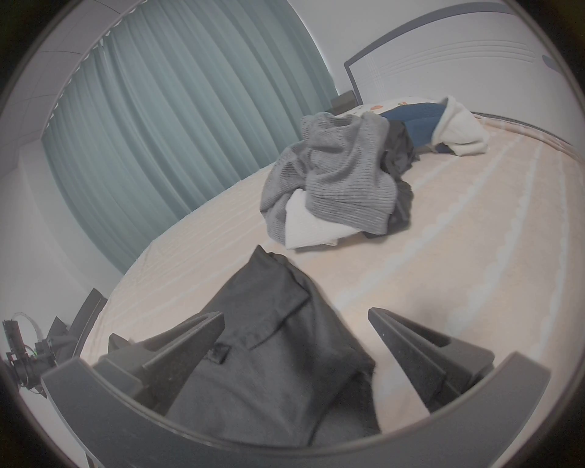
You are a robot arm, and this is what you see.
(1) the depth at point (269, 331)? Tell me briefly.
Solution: 0.122 metres, roughly.
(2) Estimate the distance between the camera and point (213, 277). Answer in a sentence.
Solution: Its depth is about 0.243 metres.
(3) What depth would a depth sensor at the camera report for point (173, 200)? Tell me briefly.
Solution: Close to 1.255 metres.
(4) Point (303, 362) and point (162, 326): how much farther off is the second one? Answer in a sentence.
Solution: It's 0.105 metres farther away.
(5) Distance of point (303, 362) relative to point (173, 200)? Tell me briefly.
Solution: Roughly 1.665 metres in a straight line.
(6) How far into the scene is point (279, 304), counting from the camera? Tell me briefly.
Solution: 0.136 metres.
